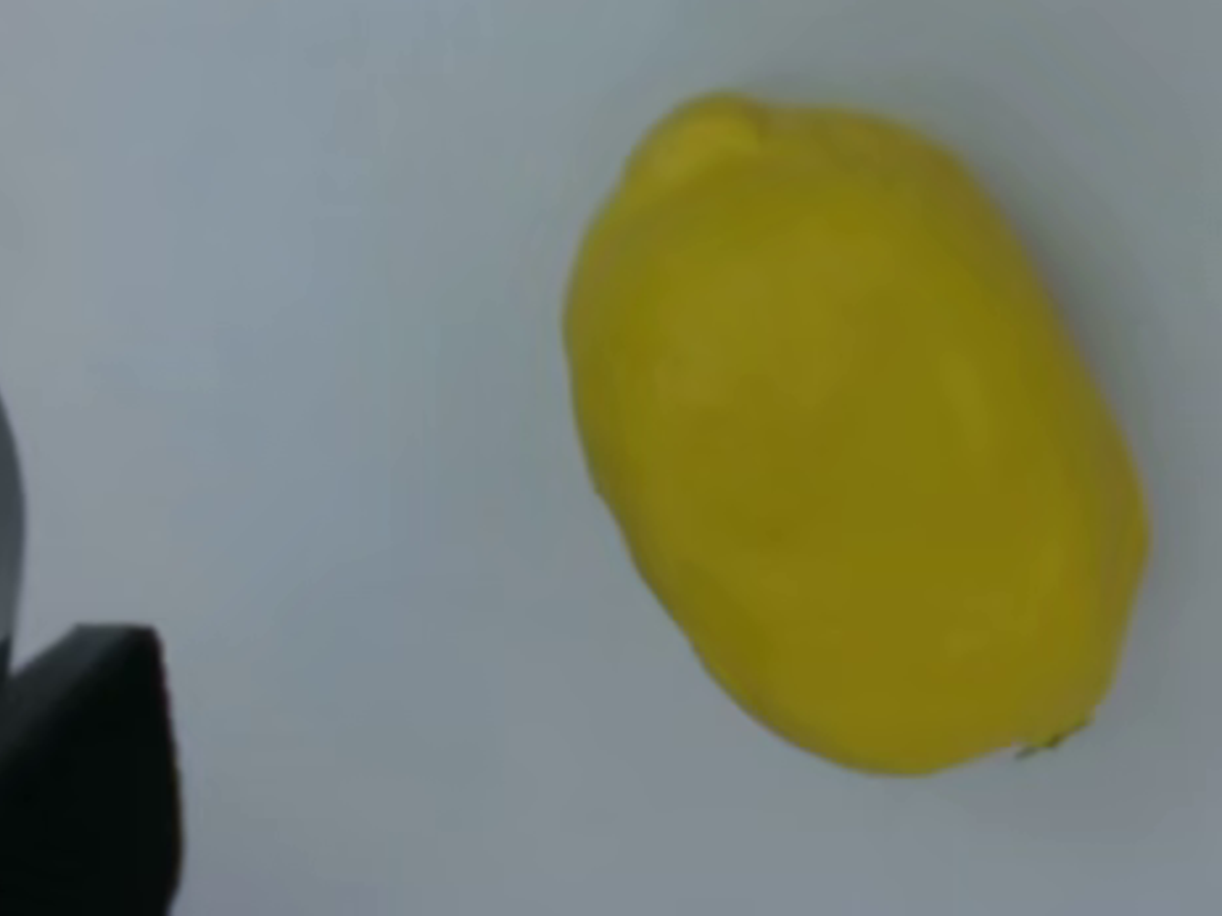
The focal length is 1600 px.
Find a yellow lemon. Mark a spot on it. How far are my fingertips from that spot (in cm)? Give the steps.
Where the fingertips would meet: pixel (712, 685), depth ≈ 12.0 cm
Yellow lemon: pixel (859, 442), depth ≈ 18.1 cm
Ahead = object depth − fingertip depth = 18.1 − 12.0 = 6.1 cm
Right of the fingertips ≈ 1.8 cm
Down from the fingertips ≈ -1.2 cm
Straight-line distance = √(ahead² + right² + down²) = √(6.1² + 1.8² + (-1.2)²) = 6.5 cm
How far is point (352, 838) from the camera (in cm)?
26.3
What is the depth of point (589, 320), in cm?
19.5
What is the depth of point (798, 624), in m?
0.185
